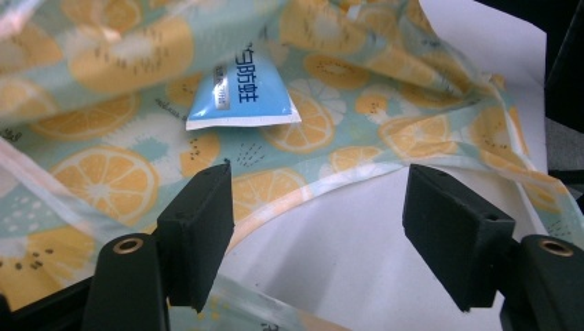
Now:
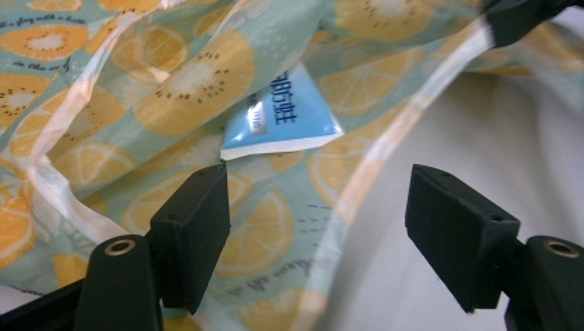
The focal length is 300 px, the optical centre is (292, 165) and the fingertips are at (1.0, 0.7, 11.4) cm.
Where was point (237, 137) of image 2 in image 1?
[203, 110]
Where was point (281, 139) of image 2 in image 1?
[244, 116]
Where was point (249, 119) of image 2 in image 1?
[215, 95]
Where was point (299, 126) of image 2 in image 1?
[260, 105]
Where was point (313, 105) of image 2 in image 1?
[273, 88]
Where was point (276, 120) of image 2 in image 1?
[239, 99]
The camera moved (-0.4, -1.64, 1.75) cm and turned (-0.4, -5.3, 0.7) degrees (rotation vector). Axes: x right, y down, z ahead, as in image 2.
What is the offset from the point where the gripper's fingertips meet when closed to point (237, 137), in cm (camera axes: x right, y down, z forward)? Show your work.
Same point in image 1: (203, 110)
Lens distortion: small
Corrected for the turn = (203, 110) rotated by (0.4, 5.3, -0.7) degrees = (232, 110)
Parallax in y = 110 - 137 = -27 px
Pixels from centre = 110 - 165 = -55 px
Depth = (focal length · move down - pixels from centre · move ahead) / parallax = (300 · (-1.64) - (-55) · 1.75) / (-27) = (-492 - (-96.25)) / (-27) = -395.75 / (-27) = 14.7 cm
Right of the camera = (x - centre x) · depth / focal length = (237 - 292) · 14.7 / 300 = -2.7 cm
Down from the camera = (y - centre y) · depth / focal length = (137 - 165) · 14.7 / 300 = -1.4 cm
Offset = (right, down, depth) - fingertips = (-2.7, -1.4, 14.7) - (1.0, 0.7, 11.4) = (-3.7, -2.1, 3.3) cm
Is that point where the fingertips would close? no
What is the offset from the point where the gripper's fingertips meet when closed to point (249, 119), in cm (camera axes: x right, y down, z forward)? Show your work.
Same point in image 1: (215, 95)
Lens distortion: small
Corrected for the turn = (215, 95) rotated by (0.4, 5.3, -0.7) degrees = (243, 95)
Parallax in y = 95 - 119 = -24 px
Pixels from centre = 95 - 165 = -70 px
Depth = (focal length · move down - pixels from centre · move ahead) / parallax = (300 · (-1.64) - (-70) · 1.75) / (-24) = (-492 - (-122.5)) / (-24) = -369.5 / (-24) = 15.4 cm
Right of the camera = (x - centre x) · depth / focal length = (249 - 292) · 15.4 / 300 = -2.2 cm
Down from the camera = (y - centre y) · depth / focal length = (119 - 165) · 15.4 / 300 = -2.4 cm
Offset = (right, down, depth) - fingertips = (-2.2, -2.4, 15.4) - (1.0, 0.7, 11.4) = (-3.2, -3.1, 4.0) cm
Is that point where the fingertips would close? no
